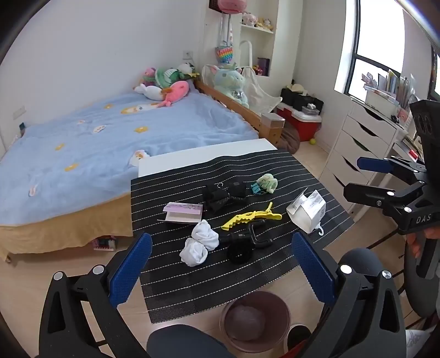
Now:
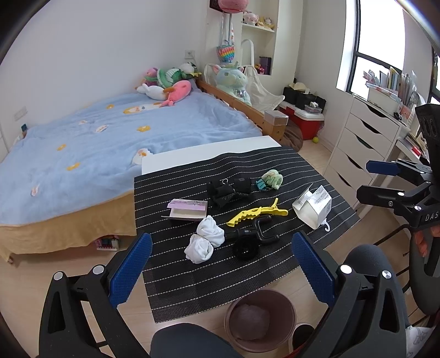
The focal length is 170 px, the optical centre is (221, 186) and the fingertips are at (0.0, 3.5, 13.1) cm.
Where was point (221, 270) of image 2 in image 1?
[215, 273]
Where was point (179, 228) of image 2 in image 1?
[175, 231]
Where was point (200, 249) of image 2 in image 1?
[195, 252]
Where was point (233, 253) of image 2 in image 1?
[227, 256]
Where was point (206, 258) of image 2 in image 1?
[200, 262]
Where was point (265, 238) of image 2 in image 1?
[259, 242]
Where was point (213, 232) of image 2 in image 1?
[208, 236]
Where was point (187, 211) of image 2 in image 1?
[183, 214]
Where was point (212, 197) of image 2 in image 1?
[207, 201]
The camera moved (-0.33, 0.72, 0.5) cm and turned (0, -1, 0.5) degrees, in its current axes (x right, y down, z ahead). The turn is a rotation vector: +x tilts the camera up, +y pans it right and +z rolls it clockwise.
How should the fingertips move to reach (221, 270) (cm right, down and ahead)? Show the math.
In image 1: (215, 273)
Lens distortion: small
Corrected for the turn = (215, 273) rotated by (0, 1, -0.5) degrees = (219, 273)
Disparity in y = 273 - 270 = 3 px, too small to triangulate
Depth by eye ~ 21.7 cm
Right of the camera ~ -0.1 cm
Down from the camera ~ 11.7 cm
From the fingertips = (right, down, depth) - fingertips = (-0.1, 11.7, 21.7) - (0.0, 3.5, 13.1) = (-0.1, 8.2, 8.6) cm
Between the fingers? no
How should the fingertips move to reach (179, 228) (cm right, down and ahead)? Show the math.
In image 1: (175, 231)
Lens distortion: small
Corrected for the turn = (175, 231) rotated by (0, 1, -0.5) degrees = (179, 231)
Disparity in y = 231 - 228 = 3 px, too small to triangulate
Depth by eye ~ 26.5 cm
Right of the camera ~ -6.9 cm
Down from the camera ~ 6.8 cm
From the fingertips = (right, down, depth) - fingertips = (-6.9, 6.8, 26.5) - (0.0, 3.5, 13.1) = (-6.9, 3.3, 13.4) cm
Between the fingers? no
